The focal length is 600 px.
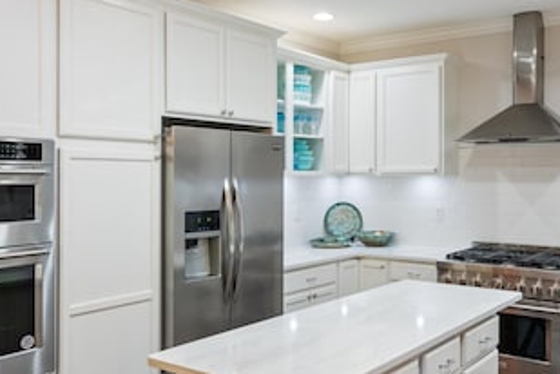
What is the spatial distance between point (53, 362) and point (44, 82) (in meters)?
1.27

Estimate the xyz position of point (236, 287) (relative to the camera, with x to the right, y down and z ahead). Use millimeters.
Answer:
(-241, 585, 3548)

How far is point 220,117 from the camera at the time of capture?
144 inches

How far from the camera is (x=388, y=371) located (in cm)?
194

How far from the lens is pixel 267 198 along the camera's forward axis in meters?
3.75

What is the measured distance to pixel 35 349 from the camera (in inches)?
111

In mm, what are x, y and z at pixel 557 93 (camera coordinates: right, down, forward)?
(2109, -709, 4338)

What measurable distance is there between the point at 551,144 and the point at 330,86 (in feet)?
6.00

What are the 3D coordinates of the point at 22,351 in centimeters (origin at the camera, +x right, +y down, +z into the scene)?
(-111, 72, 277)

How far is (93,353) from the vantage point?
3.04 meters

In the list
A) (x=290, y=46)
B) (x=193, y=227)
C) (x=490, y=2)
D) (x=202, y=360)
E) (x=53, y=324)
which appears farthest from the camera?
(x=290, y=46)

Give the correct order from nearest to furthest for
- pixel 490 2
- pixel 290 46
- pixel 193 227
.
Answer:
pixel 193 227 < pixel 490 2 < pixel 290 46

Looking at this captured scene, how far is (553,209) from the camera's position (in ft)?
14.2

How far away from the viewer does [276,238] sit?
3.80 metres

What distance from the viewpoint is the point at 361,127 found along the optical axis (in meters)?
5.05

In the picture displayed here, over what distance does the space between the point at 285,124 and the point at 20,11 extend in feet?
7.26

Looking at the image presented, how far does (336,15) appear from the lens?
461cm

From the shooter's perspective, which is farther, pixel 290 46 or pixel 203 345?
pixel 290 46

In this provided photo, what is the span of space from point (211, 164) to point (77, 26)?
0.98 metres

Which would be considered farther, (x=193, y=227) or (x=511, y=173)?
(x=511, y=173)

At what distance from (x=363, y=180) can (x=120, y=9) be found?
2893 millimetres

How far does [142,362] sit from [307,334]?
135 centimetres

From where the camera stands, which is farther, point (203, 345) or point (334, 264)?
point (334, 264)
